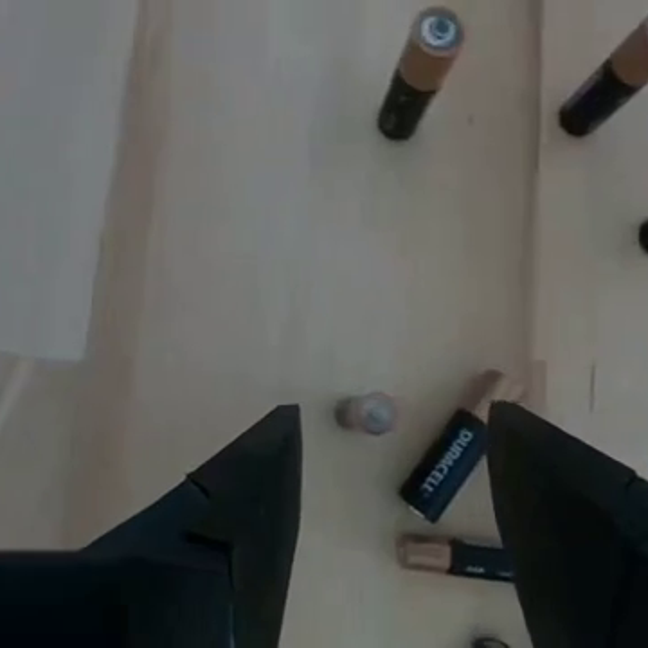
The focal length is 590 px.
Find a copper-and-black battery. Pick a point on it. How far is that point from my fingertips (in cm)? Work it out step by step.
Where the fingertips would meet: pixel (383, 427), depth ≈ 10.9 cm
Copper-and-black battery: pixel (436, 38), depth ≈ 14.5 cm
Forward = object depth - fingertip depth = 14.5 - 10.9 = 3.6 cm
Right of the fingertips ≈ 1.7 cm
Down from the fingertips ≈ -9.0 cm
Straight-line distance = sqrt(forward^2 + right^2 + down^2) = sqrt(3.6^2 + 1.7^2 + (-9.0)^2) = 9.8 cm
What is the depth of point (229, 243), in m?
0.18
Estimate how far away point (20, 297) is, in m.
0.17
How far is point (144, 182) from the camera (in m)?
0.18
